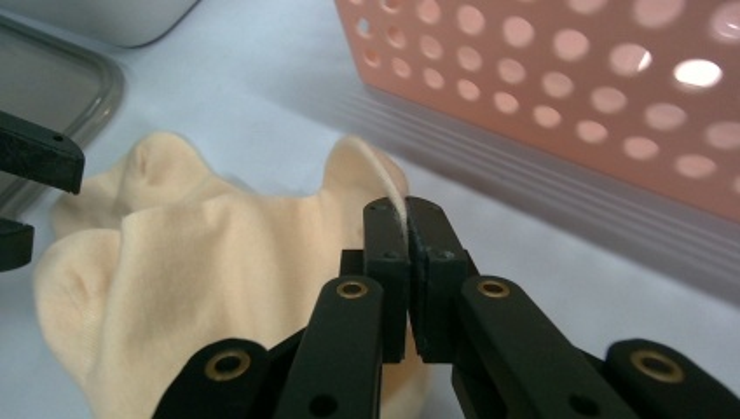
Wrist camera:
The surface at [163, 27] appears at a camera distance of 23.2 cm.
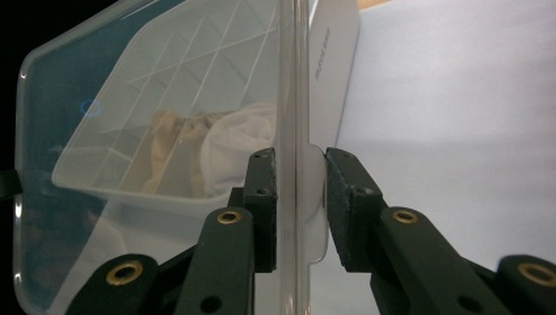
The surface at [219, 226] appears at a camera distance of 6.8 cm.
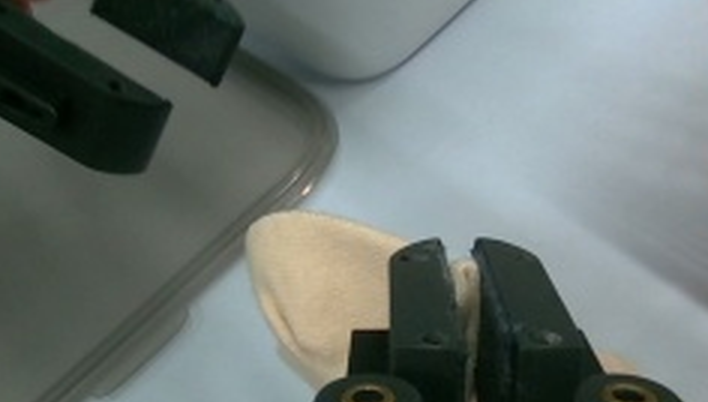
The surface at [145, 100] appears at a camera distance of 14.7 cm.
